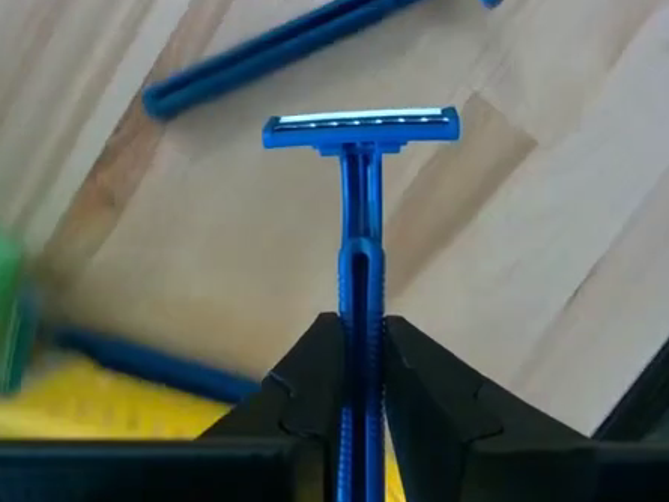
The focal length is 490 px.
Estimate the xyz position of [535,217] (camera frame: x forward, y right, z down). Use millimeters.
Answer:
(191, 77, -13)

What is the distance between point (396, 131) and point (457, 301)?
0.12m

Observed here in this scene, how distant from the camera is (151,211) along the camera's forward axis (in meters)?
0.17

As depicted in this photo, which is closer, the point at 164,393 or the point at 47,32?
the point at 47,32

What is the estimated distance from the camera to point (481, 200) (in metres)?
0.19

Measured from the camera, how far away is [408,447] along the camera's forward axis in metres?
0.08

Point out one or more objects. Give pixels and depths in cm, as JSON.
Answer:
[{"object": "blue razor", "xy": [360, 164], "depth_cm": 9.5}]

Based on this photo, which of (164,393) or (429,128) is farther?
(164,393)

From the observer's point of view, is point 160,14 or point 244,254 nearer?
point 160,14

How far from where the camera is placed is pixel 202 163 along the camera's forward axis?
0.16 metres

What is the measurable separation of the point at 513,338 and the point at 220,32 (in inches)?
6.30

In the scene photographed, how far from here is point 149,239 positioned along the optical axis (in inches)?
6.57

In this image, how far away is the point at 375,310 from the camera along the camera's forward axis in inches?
3.78

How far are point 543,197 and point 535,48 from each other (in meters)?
0.05

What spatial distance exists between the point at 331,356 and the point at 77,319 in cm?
12.6

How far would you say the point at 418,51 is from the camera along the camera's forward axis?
16.8 centimetres

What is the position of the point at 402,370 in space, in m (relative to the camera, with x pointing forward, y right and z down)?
(0.080, 0.011, 0.020)

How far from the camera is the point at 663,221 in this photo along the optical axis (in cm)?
20.1
